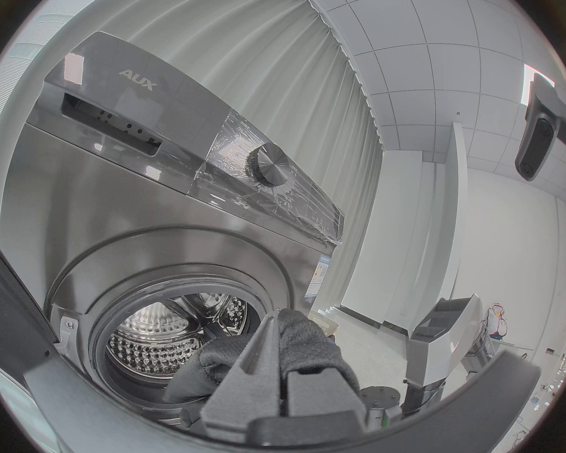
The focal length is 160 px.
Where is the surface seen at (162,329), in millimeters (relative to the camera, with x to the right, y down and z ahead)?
(-389, 334, 386)

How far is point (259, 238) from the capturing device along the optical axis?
0.229 metres

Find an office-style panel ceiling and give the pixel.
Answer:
(453, 57)

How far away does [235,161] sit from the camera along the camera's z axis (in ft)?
0.573

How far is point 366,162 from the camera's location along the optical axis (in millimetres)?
1881

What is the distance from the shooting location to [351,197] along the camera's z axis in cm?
169.0

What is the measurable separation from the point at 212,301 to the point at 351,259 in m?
2.042

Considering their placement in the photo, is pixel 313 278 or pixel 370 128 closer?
pixel 313 278

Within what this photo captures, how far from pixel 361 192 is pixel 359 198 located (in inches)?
3.64

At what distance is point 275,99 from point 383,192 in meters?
2.275

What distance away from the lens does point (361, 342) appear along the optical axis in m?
1.346

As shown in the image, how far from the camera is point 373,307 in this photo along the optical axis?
1.966m

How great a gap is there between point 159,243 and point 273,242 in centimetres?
15.8

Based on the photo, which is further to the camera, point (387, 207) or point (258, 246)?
point (387, 207)

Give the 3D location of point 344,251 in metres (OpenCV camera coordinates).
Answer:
(0.741, 0.301, 1.869)

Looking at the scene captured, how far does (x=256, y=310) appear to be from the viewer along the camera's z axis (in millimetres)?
260

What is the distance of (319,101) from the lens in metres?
1.017

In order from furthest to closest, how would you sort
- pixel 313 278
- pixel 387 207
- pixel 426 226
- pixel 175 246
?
pixel 387 207 > pixel 426 226 > pixel 313 278 > pixel 175 246
